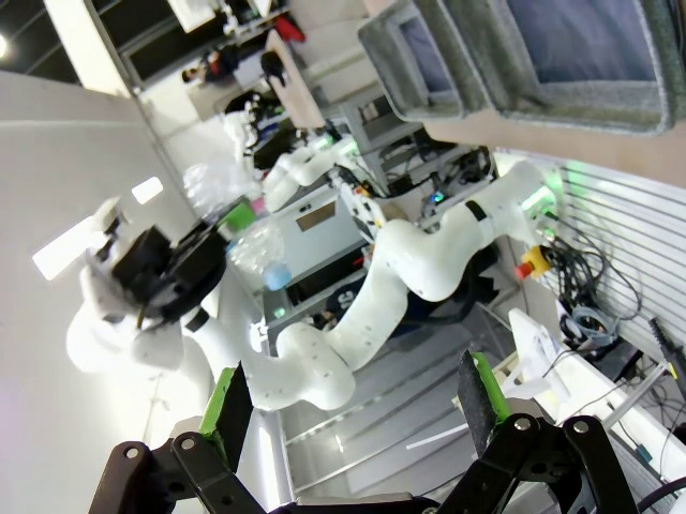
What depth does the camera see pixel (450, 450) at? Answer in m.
3.184 metres or so.
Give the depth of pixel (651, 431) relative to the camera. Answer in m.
I'd estimate 0.595 metres.
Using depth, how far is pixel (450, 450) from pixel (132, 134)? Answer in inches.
Close to 213.4 inches.
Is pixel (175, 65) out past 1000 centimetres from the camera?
no
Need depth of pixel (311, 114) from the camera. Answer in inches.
It's roughly 86.1 inches from the lens.
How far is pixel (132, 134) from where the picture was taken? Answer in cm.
Its depth is about 469.3 centimetres.
